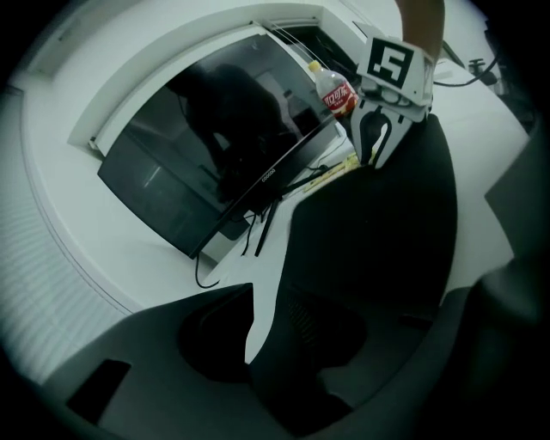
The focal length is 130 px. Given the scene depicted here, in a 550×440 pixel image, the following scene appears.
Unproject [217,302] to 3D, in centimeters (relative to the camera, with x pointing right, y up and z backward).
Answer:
(-3.5, -5.1, -7.0)

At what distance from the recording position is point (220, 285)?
35.6cm

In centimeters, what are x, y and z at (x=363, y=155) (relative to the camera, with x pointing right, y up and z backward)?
(15.2, 11.1, -18.1)

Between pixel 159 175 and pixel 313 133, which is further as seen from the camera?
pixel 313 133

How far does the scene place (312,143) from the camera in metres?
0.45

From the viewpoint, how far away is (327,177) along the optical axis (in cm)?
32.2

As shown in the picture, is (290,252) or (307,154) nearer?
(290,252)

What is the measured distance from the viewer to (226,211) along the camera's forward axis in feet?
1.08

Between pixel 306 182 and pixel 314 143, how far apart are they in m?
0.20

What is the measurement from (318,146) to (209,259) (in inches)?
29.77

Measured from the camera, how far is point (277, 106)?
0.27 m

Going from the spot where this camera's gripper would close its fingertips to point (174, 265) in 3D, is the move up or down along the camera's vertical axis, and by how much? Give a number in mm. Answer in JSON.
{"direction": "down", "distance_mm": 125}

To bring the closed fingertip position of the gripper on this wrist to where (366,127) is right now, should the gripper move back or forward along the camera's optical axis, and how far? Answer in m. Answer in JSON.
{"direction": "forward", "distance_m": 0.051}

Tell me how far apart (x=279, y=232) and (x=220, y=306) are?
270 mm

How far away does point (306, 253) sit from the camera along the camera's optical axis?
7.99 inches

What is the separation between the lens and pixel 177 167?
248 millimetres

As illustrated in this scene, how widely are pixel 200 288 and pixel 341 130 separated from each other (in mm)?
879

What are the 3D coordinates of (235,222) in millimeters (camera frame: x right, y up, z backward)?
(-134, -3, -439)

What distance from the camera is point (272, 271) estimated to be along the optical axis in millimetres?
254

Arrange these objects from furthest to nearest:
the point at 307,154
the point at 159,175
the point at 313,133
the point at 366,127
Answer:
the point at 307,154
the point at 313,133
the point at 159,175
the point at 366,127

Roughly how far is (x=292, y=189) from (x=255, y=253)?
23.9cm

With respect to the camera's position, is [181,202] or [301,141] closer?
[181,202]

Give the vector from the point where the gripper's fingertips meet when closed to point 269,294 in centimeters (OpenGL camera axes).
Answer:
(-1.6, -8.0, -10.8)

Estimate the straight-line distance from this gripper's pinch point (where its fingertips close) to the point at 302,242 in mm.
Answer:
125

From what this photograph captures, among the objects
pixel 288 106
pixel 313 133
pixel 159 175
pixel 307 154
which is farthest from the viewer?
pixel 307 154

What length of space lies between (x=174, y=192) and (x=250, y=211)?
0.836 feet

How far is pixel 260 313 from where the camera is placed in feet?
0.65
